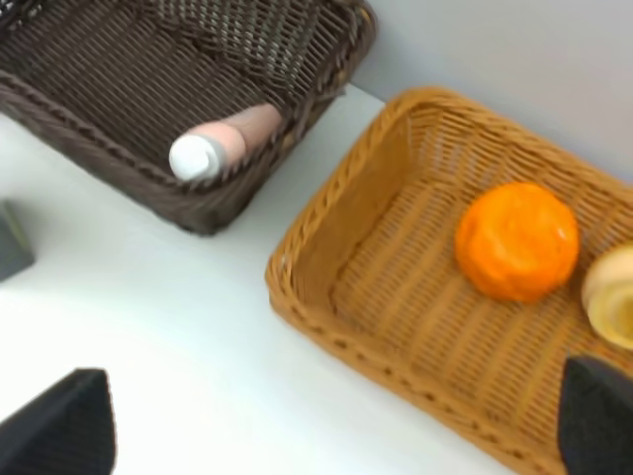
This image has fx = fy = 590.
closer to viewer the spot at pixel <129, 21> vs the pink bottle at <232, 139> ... pink bottle at <232, 139>
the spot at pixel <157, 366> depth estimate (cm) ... 36.8
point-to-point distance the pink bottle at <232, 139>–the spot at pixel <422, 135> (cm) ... 14.0
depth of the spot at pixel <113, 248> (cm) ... 40.1
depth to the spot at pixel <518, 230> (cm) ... 35.1
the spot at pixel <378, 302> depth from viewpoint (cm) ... 38.3
